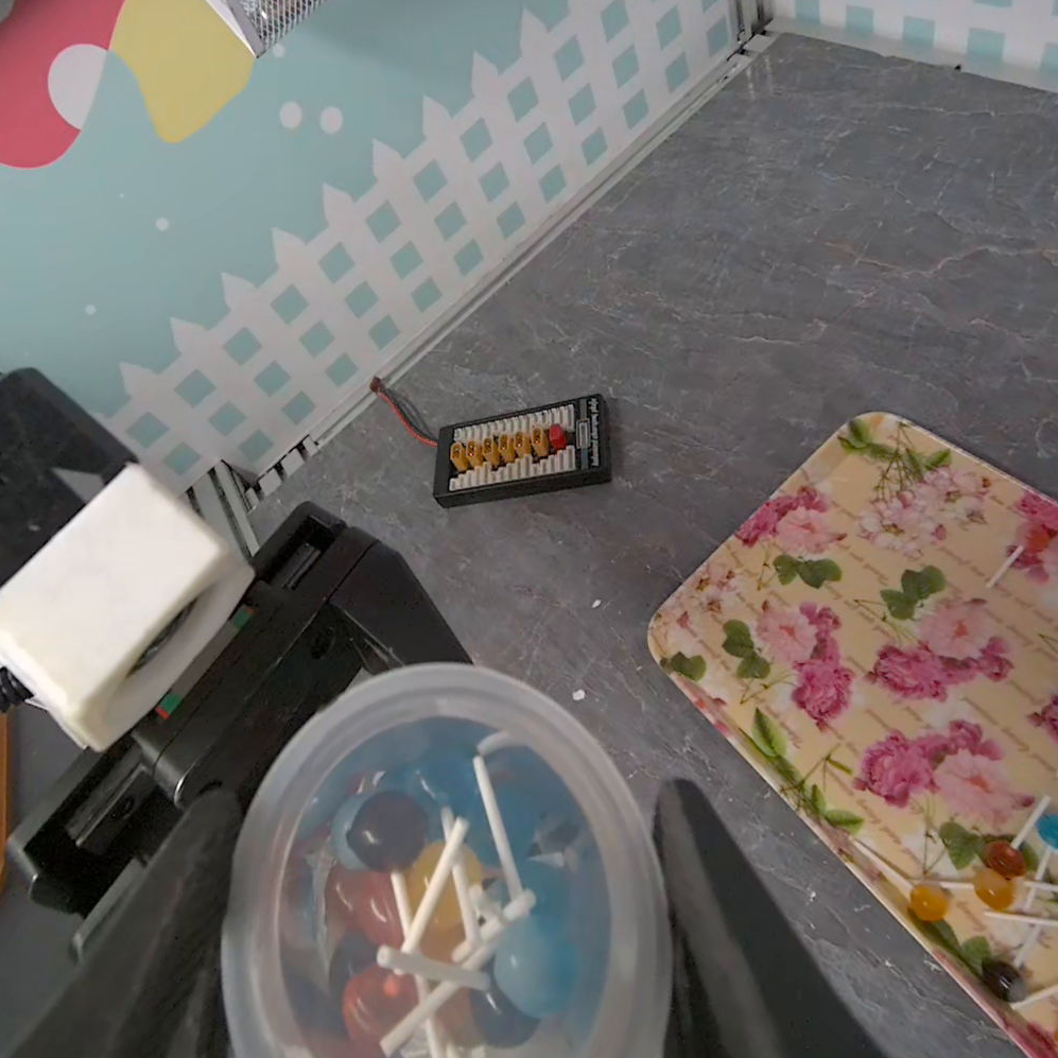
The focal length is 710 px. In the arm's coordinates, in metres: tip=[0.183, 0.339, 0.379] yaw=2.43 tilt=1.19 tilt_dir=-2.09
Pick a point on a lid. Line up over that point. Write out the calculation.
Lid: pixel (444, 886)
Where the gripper would land: (434, 852)
Offset right in the image ≈ 0.003 m
Offset up in the image ≈ -0.005 m
Image right, in the arm's axes = (cos(yaw), sin(yaw)) = (cos(2.43), sin(2.43)) = (-0.757, 0.653)
Image up, in the arm's axes = (-sin(yaw), cos(yaw)) = (-0.653, -0.757)
Move = offset right · image right + offset up · image up = 0.003 · (-0.757, 0.653) + (-0.005) · (-0.653, -0.757) = (0.001, 0.006) m
Target = tip + move = (0.183, 0.339) + (0.001, 0.006) = (0.184, 0.345) m
Length of the move = √(0.001² + 0.006²) = 0.006 m
Lined up before moving (within 0.02 m)? 0.006 < 0.02, so yes
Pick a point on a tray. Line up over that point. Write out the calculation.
Tray: pixel (863, 578)
Where the gripper would land: (434, 852)
Offset right in the image ≈ 0.116 m
Offset up in the image ≈ 0.194 m
Image right, in the arm's axes = (cos(yaw), sin(yaw)) = (cos(2.43), sin(2.43)) = (-0.757, 0.653)
Image up, in the arm's axes = (-sin(yaw), cos(yaw)) = (-0.653, -0.757)
Move = offset right · image right + offset up · image up = 0.116 · (-0.757, 0.653) + 0.194 · (-0.653, -0.757) = (-0.214, -0.071) m
Target = tip + move = (0.183, 0.339) + (-0.214, -0.071) = (-0.031, 0.268) m
Length of the move = √((-0.214)² + (-0.071)²) = 0.225 m
Lined up before moving (within 0.02 m)? 0.225 ≥ 0.02, so no
